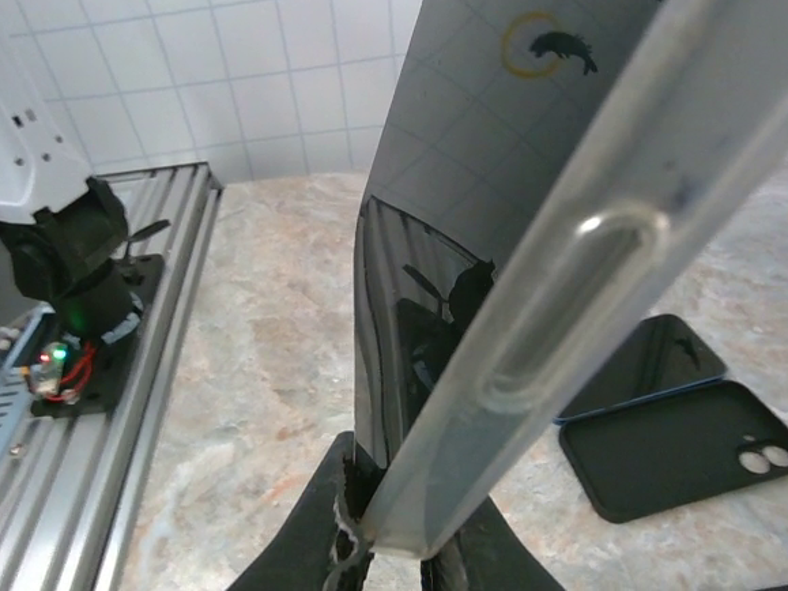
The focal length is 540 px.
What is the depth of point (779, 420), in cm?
36.5
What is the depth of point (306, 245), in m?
0.583
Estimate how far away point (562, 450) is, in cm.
36.9
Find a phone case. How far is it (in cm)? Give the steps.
Position in the image: (664, 454)
Edge pixels: (669, 396), (699, 500)
Apparent size = sqrt((699 - 669)^2 + (500 - 396)^2) = 108 px
True size ≈ 7.6 cm
Distance = focal length * true size / apparent size = 540 * 7.6 / 108 = 38.0 cm
